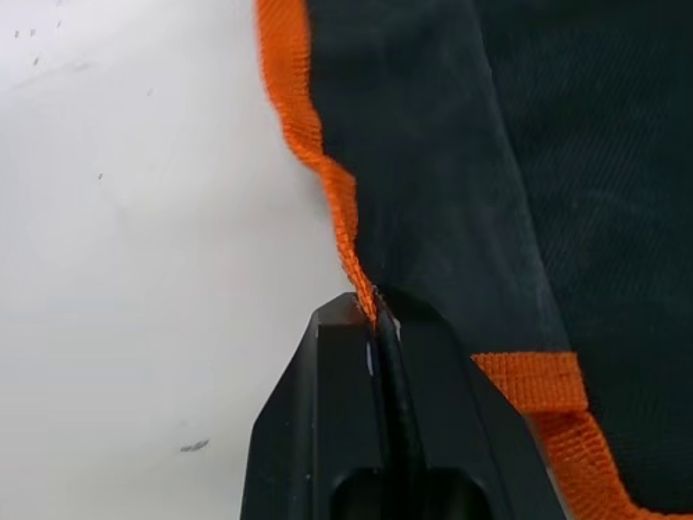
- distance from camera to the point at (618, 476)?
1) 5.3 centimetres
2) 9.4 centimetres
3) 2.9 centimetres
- 2
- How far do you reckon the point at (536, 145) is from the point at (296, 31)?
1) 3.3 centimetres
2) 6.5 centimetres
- 2
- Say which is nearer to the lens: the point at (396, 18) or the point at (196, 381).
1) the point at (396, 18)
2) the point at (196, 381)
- 2
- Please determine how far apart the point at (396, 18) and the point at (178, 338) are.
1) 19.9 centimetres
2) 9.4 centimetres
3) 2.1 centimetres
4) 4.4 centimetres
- 2
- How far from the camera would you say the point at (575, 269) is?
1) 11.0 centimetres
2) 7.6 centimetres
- 1
